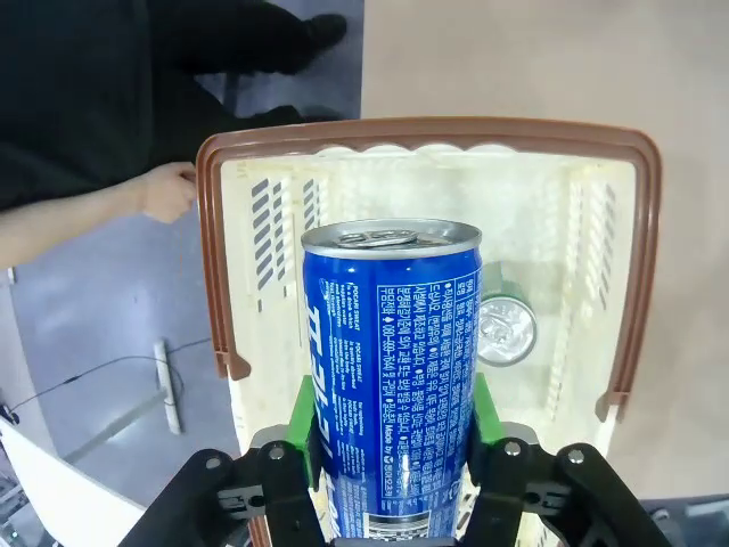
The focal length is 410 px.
Compute the depth of the blue can near 392,365 in camera coordinates. Answer in millimeters. Answer in JSON.
Answer:
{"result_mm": 101}
Camera-to-surface at 568,27 range in millimeters? Answer in JSON.
Answer:
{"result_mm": 312}
How far is it from the Shopping basket near 631,229 over to the surface at 636,478 in millimeters? Answer in JSON.
Answer:
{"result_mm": 402}
Compute the depth of the Shopping basket near 631,229 in camera coordinates. Answer in millimeters. Answer in JSON.
Answer:
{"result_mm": 174}
